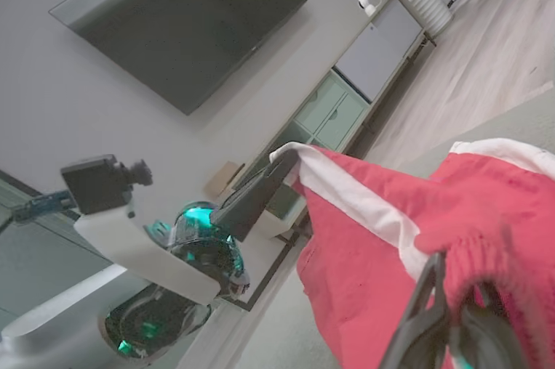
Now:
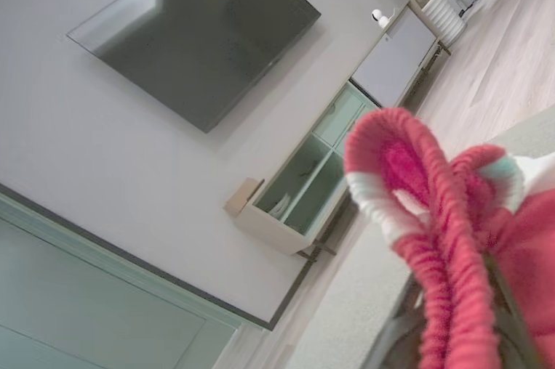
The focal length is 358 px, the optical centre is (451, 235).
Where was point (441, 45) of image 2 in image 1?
[427, 36]
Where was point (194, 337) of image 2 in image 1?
hidden
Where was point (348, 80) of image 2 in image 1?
[331, 67]
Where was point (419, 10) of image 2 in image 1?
[406, 0]
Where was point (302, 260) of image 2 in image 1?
[281, 244]
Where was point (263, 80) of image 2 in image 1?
[246, 63]
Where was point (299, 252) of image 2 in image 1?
[277, 236]
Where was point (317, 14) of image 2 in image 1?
out of view
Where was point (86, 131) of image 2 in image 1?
[68, 108]
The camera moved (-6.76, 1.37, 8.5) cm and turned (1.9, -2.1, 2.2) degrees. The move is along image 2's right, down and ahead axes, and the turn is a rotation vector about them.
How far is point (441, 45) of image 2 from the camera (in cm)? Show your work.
In image 1: (427, 36)
Lens distortion: small
Corrected for the turn = (427, 36) rotated by (-1.9, 2.1, -2.2) degrees = (433, 52)
Parallax in x = 433 - 441 = -8 px, too small to triangulate
Depth: about 284.6 cm
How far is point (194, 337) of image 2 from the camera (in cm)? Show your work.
In image 1: hidden, so can't triangulate
Depth: about 232.5 cm
